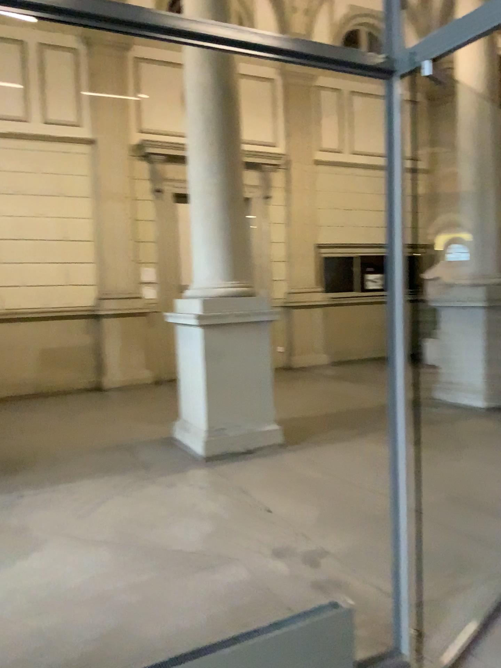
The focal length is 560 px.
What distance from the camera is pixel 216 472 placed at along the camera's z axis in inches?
182

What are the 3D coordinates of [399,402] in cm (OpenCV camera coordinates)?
(58, 27, 216)

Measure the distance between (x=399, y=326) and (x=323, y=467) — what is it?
279cm

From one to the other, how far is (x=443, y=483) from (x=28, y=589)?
2906 mm

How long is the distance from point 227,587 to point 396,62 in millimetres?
2517

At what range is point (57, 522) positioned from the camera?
3.71 m

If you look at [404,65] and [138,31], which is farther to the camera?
[404,65]

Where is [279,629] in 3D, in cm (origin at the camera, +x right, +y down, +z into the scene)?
(9, 97, 182)

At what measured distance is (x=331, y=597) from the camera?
107 inches

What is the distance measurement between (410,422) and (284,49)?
4.66 feet

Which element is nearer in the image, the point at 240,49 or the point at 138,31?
the point at 138,31

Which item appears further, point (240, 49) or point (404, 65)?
point (404, 65)

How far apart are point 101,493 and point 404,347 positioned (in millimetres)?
2953

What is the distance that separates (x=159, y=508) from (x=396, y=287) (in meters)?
2.62

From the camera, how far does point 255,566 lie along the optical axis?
305 centimetres

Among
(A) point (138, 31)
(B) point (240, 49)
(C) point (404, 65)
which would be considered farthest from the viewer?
(C) point (404, 65)

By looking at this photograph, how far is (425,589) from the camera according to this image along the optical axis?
8.96 feet

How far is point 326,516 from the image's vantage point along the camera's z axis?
3.66 metres

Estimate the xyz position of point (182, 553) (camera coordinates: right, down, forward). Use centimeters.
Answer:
(-40, 129, 323)

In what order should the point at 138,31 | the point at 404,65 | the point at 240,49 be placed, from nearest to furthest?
1. the point at 138,31
2. the point at 240,49
3. the point at 404,65

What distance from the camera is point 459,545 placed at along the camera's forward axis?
3.20 meters

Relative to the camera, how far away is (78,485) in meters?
4.38

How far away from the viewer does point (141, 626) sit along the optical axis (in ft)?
8.31
